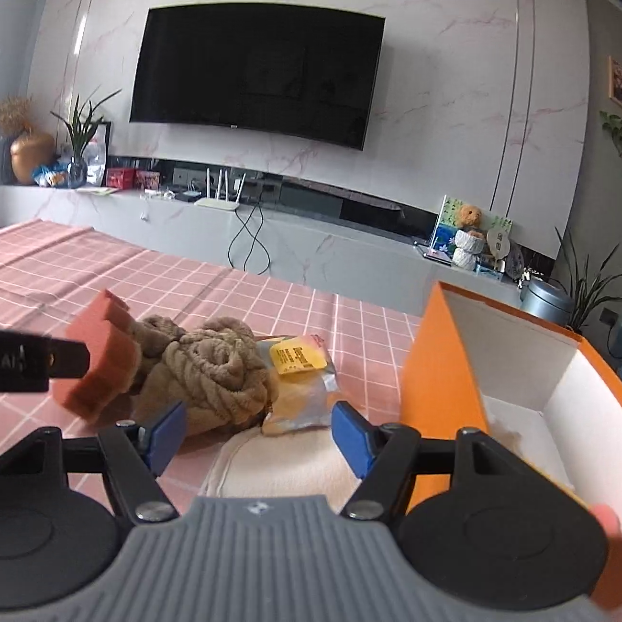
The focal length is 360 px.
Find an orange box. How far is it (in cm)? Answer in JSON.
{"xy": [504, 372], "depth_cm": 33.9}
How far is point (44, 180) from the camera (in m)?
1.705
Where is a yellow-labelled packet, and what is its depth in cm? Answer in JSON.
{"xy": [294, 355], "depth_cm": 32.2}
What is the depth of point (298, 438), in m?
0.266
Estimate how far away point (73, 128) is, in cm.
156.0
